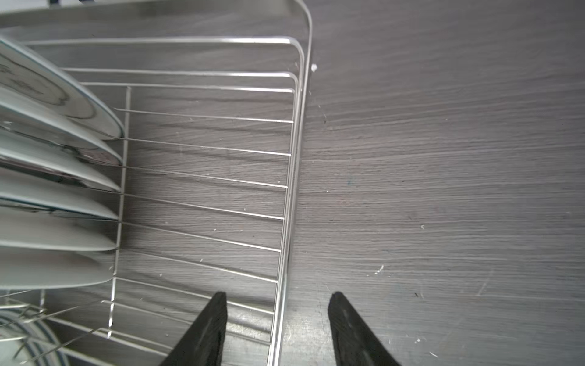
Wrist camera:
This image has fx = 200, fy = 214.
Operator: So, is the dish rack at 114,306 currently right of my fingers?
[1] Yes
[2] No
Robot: 2
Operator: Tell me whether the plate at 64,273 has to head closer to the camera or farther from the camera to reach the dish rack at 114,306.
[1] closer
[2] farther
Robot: 2
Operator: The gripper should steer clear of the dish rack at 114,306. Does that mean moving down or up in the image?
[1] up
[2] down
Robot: 1
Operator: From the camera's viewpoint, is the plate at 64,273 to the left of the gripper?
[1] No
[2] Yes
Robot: 2
